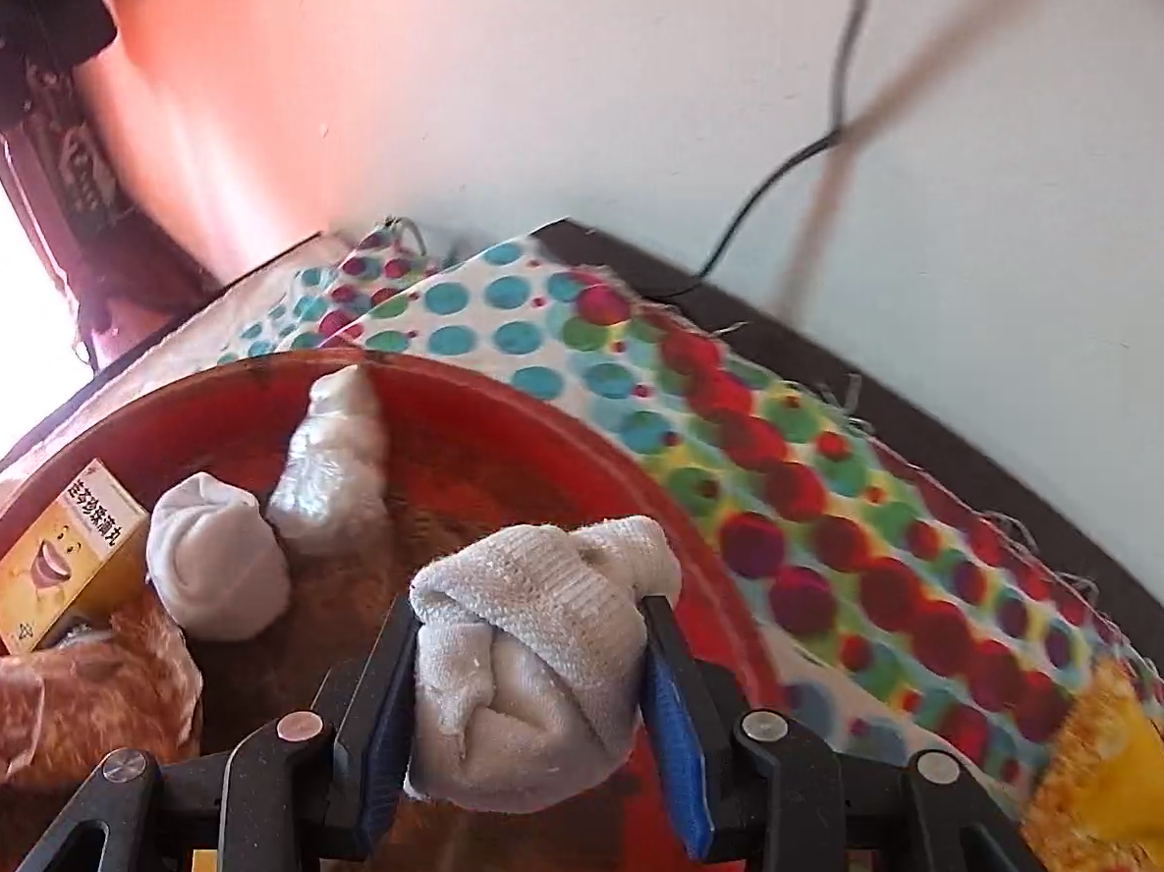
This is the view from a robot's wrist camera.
The rolled white sock is approximately 38 mm in width.
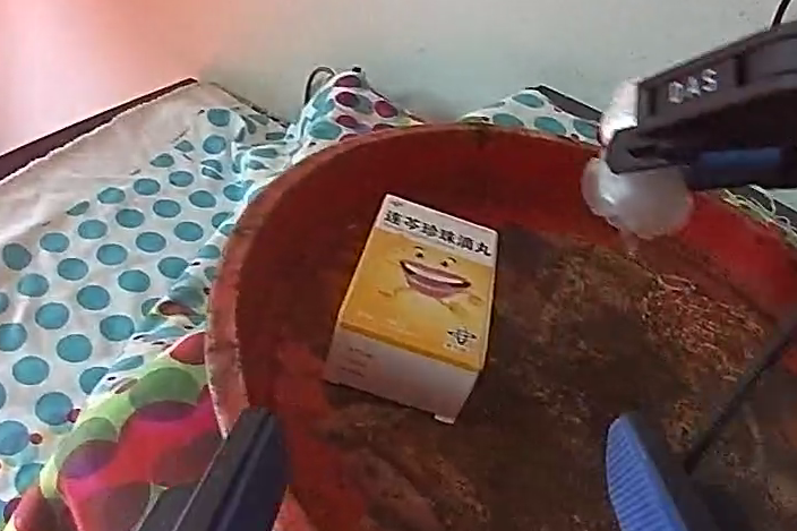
The yellow box is approximately 53 mm in width.
